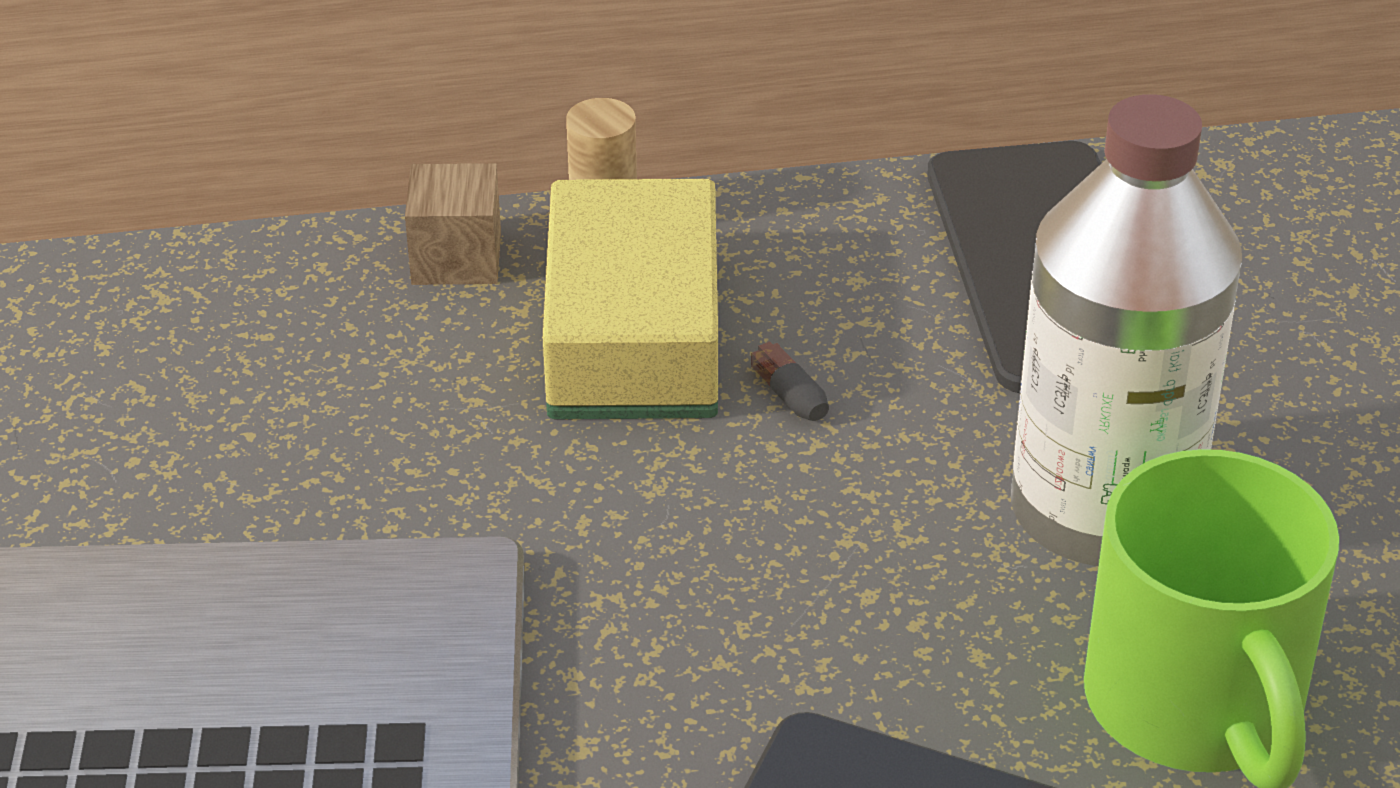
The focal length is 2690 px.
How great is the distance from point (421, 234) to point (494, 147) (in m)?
0.472

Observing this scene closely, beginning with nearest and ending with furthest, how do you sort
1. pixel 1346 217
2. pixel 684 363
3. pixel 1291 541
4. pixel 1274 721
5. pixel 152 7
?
pixel 1274 721, pixel 1291 541, pixel 684 363, pixel 1346 217, pixel 152 7

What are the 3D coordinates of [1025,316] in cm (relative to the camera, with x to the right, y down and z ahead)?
(12.6, -3.0, 104.3)

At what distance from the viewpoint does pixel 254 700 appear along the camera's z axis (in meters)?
0.889

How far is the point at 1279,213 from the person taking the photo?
1105 millimetres

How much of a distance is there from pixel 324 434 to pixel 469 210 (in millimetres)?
111

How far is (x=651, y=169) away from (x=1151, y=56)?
0.296 meters

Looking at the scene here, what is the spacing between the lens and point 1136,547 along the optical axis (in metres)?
0.901

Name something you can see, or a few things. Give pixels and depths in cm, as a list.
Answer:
- bottle [1122, 326]: 87.9 cm
- block [453, 224]: 105.2 cm

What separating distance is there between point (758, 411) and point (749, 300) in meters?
0.066

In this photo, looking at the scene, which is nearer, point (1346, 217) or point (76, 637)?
point (76, 637)

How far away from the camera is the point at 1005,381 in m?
1.019

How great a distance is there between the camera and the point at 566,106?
4.955ft

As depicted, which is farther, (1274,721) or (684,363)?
(684,363)

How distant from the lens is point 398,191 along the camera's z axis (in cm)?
153.1

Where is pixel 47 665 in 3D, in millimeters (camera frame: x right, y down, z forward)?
(-219, 91, 901)

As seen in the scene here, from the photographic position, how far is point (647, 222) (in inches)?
40.79

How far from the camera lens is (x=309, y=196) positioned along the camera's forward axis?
1.523m
